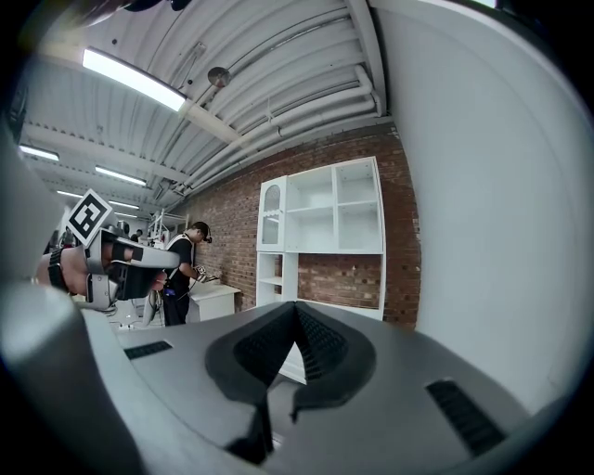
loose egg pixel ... Not in frame.
brick wall position in the image ... (339, 274)
depth to the spot at (310, 113) ... 1110 millimetres.
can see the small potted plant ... 0.
